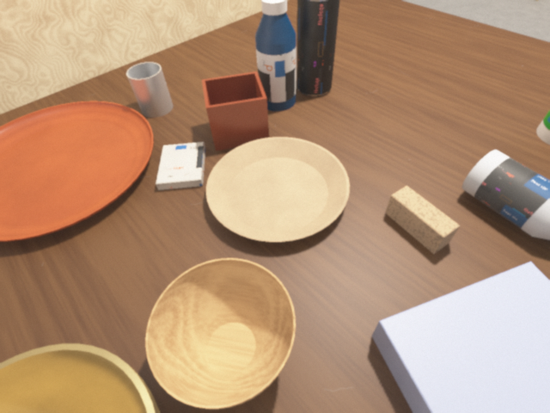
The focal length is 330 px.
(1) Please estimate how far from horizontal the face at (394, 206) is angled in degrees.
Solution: 90°
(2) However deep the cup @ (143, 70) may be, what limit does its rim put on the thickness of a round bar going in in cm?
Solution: 4.3 cm
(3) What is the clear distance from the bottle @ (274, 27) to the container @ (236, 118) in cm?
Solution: 1.3 cm
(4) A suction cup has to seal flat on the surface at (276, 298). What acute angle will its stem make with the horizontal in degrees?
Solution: 24°
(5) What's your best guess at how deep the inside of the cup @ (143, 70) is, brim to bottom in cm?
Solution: 5.6 cm
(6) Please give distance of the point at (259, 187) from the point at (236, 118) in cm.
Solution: 8.9 cm
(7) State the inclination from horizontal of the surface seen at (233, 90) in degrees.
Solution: 90°
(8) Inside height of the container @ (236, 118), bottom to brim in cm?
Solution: 6.0 cm
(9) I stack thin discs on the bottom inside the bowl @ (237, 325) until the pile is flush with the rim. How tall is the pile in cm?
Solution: 5.1 cm
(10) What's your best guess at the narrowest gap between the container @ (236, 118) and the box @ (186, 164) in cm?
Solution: 1.3 cm
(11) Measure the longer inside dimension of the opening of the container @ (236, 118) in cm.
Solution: 6.3 cm
